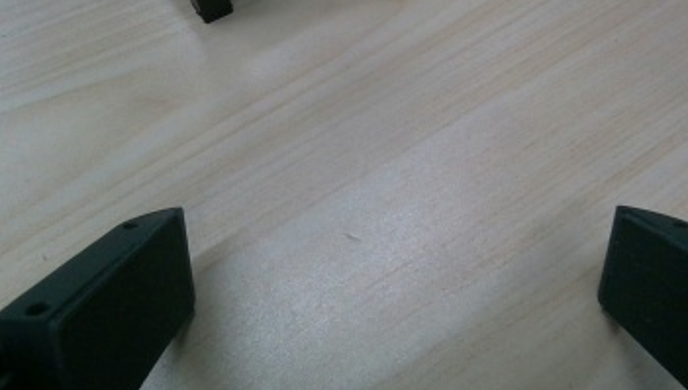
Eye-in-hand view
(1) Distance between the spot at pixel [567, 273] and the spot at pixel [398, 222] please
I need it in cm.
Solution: As the crow flies, the spot at pixel [567, 273] to the spot at pixel [398, 222] is 5.5 centimetres.
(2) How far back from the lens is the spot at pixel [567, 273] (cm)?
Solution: The estimated depth of the spot at pixel [567, 273] from the camera is 13.1 centimetres.
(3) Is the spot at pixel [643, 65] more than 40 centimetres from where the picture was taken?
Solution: no
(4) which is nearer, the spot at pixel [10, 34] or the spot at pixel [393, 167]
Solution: Between the spot at pixel [10, 34] and the spot at pixel [393, 167], the one closer to the camera is the spot at pixel [393, 167].
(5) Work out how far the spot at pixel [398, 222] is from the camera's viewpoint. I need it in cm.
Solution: The z-distance from the camera to the spot at pixel [398, 222] is 14.0 centimetres.
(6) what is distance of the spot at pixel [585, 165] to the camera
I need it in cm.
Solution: In this image, the depth of the spot at pixel [585, 165] is roughly 14.7 centimetres.
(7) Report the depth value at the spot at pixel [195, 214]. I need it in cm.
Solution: The distance from the camera to the spot at pixel [195, 214] is 14.4 centimetres.
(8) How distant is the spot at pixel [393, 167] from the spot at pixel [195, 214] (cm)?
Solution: Going straight from the spot at pixel [195, 214] to the spot at pixel [393, 167] covers 7.0 centimetres.
